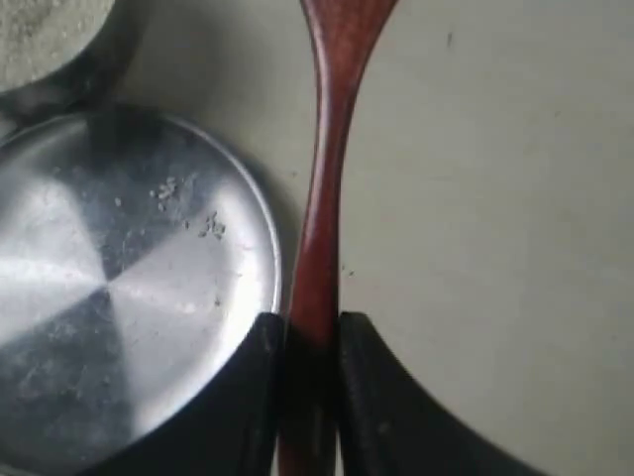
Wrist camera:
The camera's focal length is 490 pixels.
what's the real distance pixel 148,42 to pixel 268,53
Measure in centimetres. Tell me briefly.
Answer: Measured in 3D, the distance from pixel 148,42 to pixel 268,53 is 7.8cm.
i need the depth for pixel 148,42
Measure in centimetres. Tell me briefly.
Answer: From where the picture was taken, pixel 148,42 is about 32.0cm away.
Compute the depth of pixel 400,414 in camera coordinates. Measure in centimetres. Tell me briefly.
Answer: Measured from the camera, pixel 400,414 is 7.5cm away.
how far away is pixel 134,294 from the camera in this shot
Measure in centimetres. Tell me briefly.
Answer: Looking through the camera, pixel 134,294 is about 27.8cm away.
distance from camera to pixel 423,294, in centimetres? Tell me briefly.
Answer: The z-distance from the camera to pixel 423,294 is 29.1cm.
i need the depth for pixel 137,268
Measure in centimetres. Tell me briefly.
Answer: Pixel 137,268 sits 28.2cm from the camera.
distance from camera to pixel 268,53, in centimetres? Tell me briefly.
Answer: The estimated depth of pixel 268,53 from the camera is 32.2cm.
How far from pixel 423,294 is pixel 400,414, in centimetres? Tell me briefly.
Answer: The vector from pixel 400,414 to pixel 423,294 has a length of 22.2cm.
